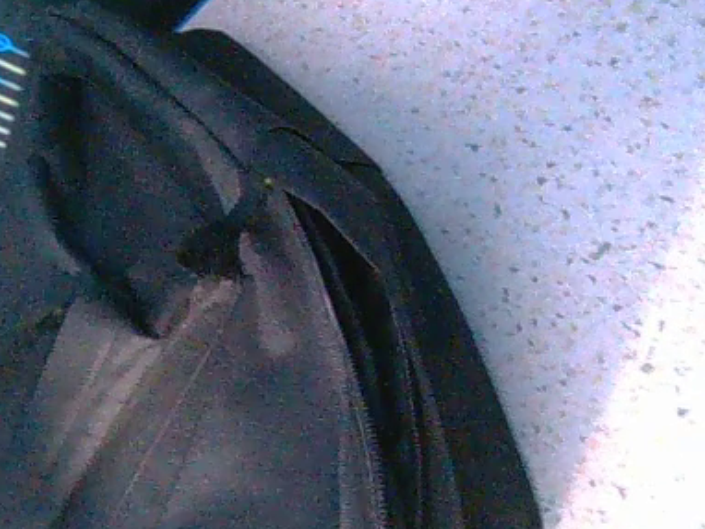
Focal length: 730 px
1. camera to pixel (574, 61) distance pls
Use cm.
About 29.2 centimetres from the camera.
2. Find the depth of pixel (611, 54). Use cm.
28.2 centimetres from the camera.
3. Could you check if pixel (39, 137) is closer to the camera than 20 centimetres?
no
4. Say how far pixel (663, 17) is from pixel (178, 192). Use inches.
Best guess: 7.9 inches.
